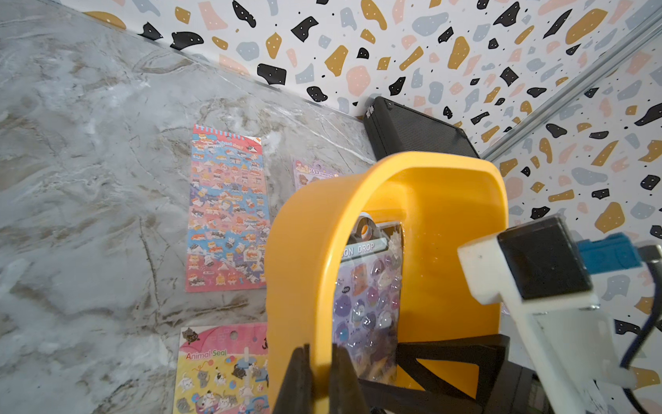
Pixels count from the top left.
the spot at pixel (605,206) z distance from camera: 23.4 inches
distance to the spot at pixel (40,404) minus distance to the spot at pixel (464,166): 1.4 inches
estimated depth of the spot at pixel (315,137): 18.4 inches
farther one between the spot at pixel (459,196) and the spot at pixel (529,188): the spot at pixel (529,188)
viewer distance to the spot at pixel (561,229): 4.1 inches
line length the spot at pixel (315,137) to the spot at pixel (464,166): 14.2 inches
